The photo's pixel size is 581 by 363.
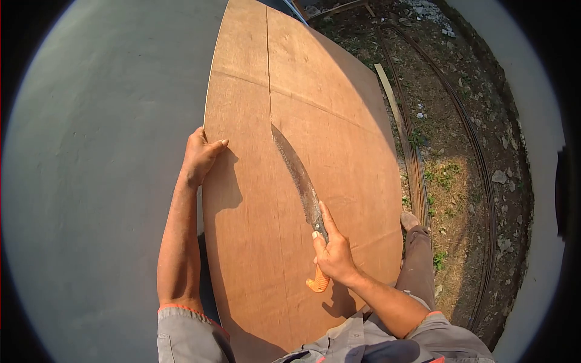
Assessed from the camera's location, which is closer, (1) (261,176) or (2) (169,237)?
(2) (169,237)

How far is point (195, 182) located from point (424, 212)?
1.288 m

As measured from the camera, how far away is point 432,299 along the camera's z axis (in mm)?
389

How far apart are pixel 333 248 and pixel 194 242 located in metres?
0.262

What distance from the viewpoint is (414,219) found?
1.002 meters

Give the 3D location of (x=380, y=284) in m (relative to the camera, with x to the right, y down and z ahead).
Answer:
(0.191, 0.185, 0.308)

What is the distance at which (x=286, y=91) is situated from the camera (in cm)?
56.4

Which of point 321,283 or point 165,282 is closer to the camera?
point 165,282

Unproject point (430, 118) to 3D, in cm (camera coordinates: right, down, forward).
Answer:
(101.6, -52.2, 93.7)

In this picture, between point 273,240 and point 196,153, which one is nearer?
point 196,153

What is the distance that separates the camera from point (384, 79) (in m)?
1.078

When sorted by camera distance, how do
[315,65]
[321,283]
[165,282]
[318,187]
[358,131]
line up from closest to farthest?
1. [165,282]
2. [321,283]
3. [318,187]
4. [315,65]
5. [358,131]

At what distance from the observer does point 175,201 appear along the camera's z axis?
0.982ft

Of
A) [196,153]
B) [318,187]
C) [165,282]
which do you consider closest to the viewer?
[165,282]

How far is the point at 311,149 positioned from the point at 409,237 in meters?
0.880

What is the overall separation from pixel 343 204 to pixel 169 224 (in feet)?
1.851

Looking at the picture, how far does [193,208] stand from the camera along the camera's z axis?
1.067ft

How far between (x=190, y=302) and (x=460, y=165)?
1.474 meters

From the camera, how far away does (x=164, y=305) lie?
0.219m

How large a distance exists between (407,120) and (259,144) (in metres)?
1.148

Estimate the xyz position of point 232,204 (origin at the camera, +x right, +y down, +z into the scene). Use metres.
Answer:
(-0.117, 0.025, 0.402)

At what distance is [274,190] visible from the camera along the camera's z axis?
48.2 cm

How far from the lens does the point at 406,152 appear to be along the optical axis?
105.2 cm
